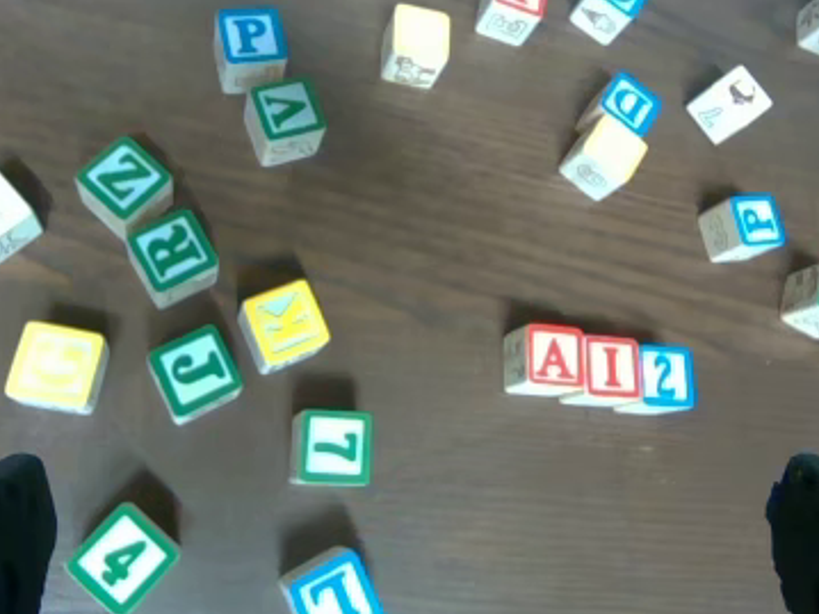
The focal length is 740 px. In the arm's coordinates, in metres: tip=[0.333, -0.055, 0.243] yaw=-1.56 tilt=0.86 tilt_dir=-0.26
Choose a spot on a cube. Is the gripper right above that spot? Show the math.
Cube: at (281, 110)
Spot straight below the gripper: (233, 512)
Gap right in the picture ≈ 0.003 m
Gap up in the picture ≈ 0.177 m
Picture right, in the arm's axes = (cos(yaw), sin(yaw)) = (cos(-1.56), sin(-1.56)) = (0.011, -1.000)
Picture up, in the arm's axes = (-sin(yaw), cos(yaw)) = (1.000, 0.011)
Move = gap right × picture right + gap up × picture up = 0.003 × (0.011, -1.000) + 0.177 × (1.000, 0.011) = (0.177, -0.001) m
Goal = tip + move = (0.333, -0.055) + (0.177, -0.001) = (0.510, -0.056) m
Length of the move = √(0.177² + (-0.001)²) = 0.177 m
Lined up (within 0.02 m)? 0.177 ≥ 0.02, so no
